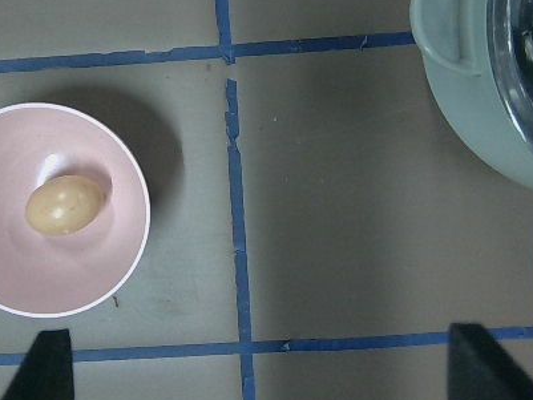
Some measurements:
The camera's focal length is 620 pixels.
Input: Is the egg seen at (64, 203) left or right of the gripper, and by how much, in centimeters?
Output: 11.9 cm left
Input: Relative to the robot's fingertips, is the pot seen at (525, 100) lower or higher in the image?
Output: Higher
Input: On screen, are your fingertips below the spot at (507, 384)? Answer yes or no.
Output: No
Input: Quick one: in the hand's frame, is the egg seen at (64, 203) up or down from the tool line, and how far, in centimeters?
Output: 3.4 cm down
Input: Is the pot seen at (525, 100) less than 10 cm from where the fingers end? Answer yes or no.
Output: No
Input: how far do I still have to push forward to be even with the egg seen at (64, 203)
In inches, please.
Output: 11.2 in
